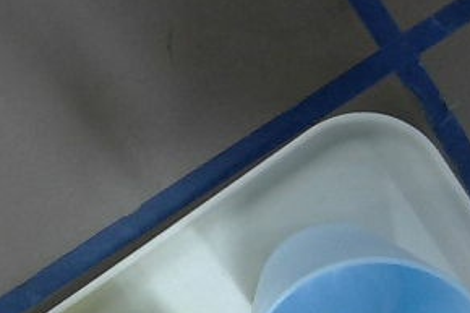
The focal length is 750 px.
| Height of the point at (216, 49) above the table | 0 mm |
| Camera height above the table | 284 mm |
